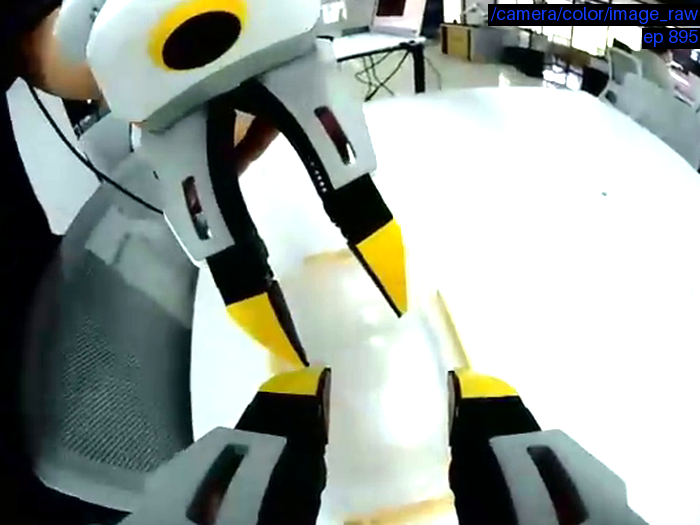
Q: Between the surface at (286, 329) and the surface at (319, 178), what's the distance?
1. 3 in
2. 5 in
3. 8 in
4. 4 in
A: 1
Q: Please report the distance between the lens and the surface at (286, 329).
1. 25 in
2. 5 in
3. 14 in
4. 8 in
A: 2
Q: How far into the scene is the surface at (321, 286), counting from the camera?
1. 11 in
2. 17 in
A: 1
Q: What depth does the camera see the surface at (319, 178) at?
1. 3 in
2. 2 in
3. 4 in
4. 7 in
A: 3
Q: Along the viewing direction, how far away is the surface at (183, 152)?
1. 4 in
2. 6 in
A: 1
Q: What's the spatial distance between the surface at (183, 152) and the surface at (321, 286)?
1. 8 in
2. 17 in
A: 1
